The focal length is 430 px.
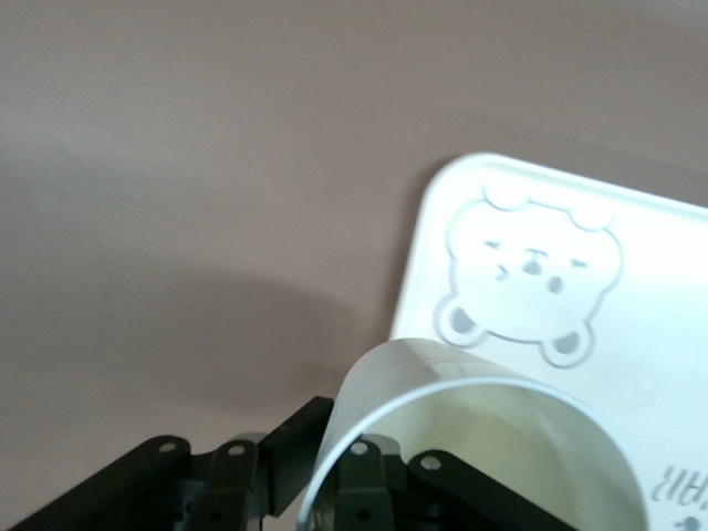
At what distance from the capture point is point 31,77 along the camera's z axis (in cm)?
21.1

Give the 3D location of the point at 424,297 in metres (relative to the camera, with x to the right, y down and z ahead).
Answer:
(0.036, 0.014, 0.232)

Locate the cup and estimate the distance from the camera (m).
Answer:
(476, 444), 0.171 m

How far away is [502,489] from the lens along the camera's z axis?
101 millimetres

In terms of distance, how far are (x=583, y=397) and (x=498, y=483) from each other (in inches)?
6.87

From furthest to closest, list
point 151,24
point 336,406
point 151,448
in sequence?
1. point 151,24
2. point 336,406
3. point 151,448

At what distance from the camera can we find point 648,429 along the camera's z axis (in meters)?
0.252

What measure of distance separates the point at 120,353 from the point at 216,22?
7.04 inches

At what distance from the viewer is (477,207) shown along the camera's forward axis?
22.9 centimetres

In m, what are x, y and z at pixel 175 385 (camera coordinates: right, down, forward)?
(-0.099, 0.063, 0.231)

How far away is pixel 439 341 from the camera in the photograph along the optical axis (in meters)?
0.235

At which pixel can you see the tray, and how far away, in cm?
(664, 332), 24.6 cm

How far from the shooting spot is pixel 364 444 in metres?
0.121

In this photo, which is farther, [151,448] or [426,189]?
[426,189]

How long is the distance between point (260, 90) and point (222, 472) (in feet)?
0.604

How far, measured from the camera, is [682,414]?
25.3 cm

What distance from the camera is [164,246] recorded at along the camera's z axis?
224 millimetres

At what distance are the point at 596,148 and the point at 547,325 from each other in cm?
10.2

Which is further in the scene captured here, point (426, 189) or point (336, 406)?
point (426, 189)
